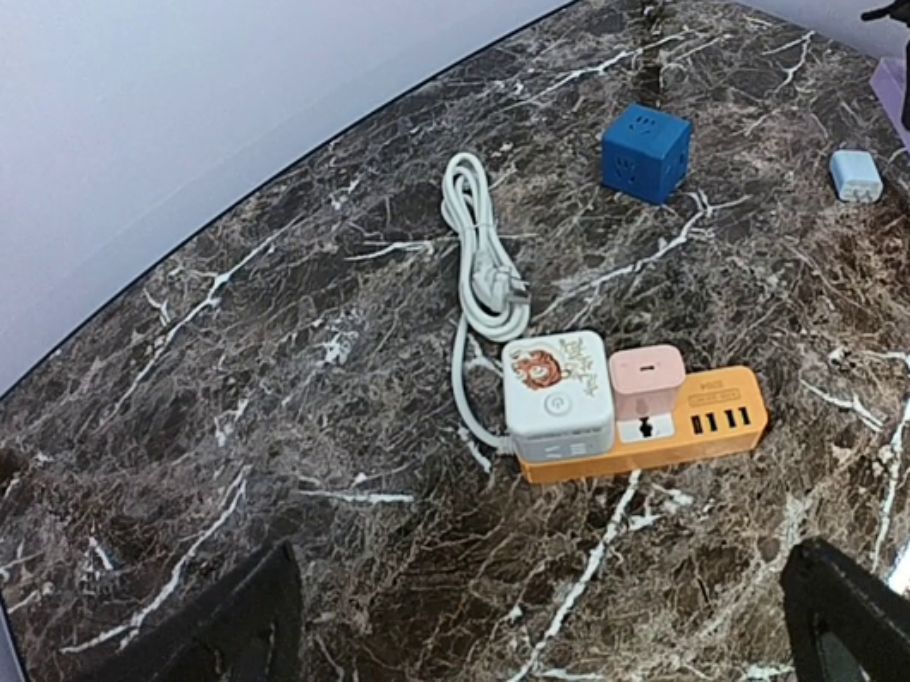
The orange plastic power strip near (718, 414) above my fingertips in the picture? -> yes
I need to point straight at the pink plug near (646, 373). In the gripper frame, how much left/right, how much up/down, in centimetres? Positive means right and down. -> (5.9, 9.7)
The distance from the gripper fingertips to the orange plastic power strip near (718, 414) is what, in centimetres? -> 28.1
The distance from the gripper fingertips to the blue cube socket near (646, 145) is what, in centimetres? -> 41.9
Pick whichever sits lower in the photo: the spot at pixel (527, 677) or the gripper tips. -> the spot at pixel (527, 677)
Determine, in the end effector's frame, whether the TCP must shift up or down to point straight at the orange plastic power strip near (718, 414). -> down
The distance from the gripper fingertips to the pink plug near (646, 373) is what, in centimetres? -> 24.1
